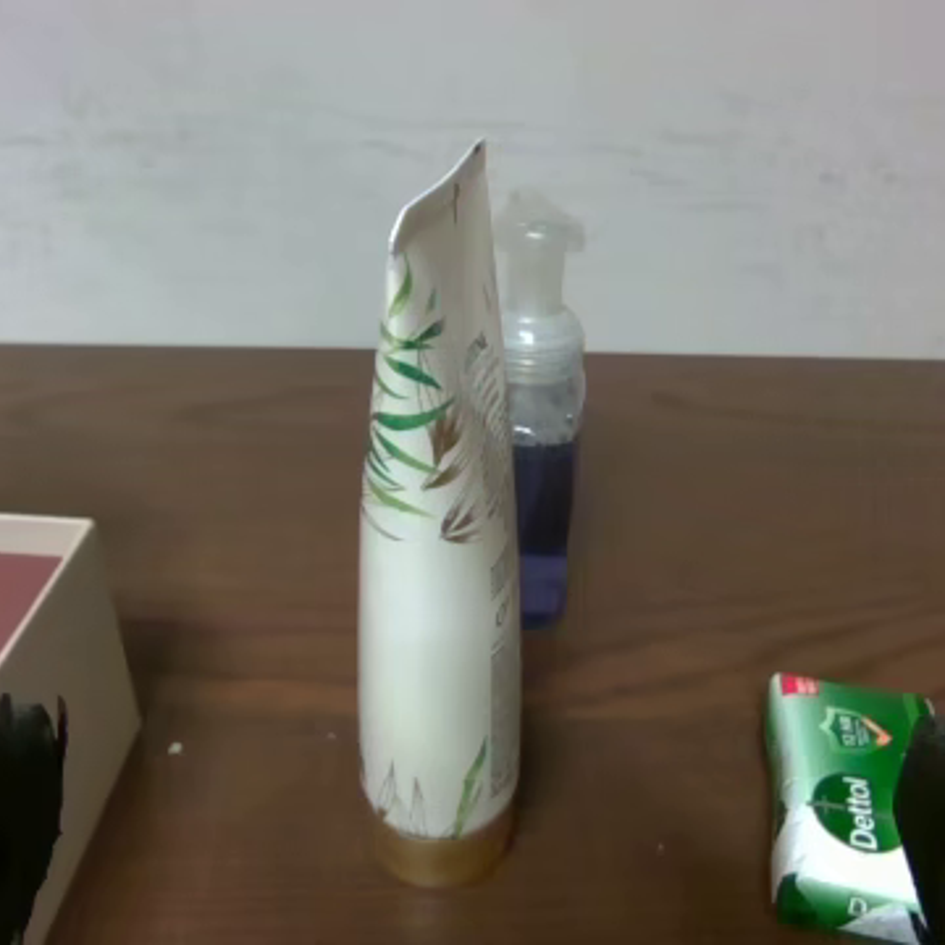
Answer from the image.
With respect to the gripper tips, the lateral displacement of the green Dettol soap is 12.3 cm right.
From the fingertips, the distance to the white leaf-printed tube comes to 10.8 cm.
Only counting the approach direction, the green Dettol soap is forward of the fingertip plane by 15.7 cm.
